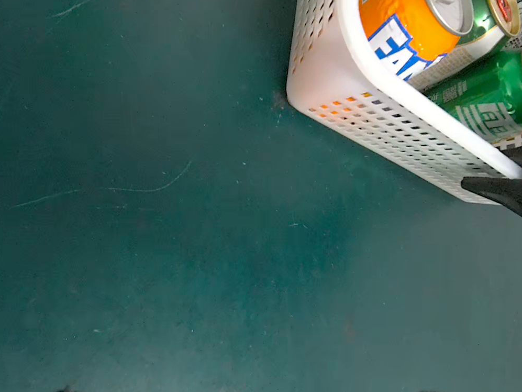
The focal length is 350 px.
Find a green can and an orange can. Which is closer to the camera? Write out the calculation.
Green can: pixel (500, 96), depth ≈ 26.8 cm
Orange can: pixel (417, 8), depth ≈ 21.1 cm
Depths: 21.1 < 26.8
Closer to the camera: orange can
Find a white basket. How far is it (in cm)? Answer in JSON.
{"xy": [340, 87], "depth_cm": 22.8}
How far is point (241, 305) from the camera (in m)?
0.238
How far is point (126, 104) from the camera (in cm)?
21.8
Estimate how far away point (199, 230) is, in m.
0.231
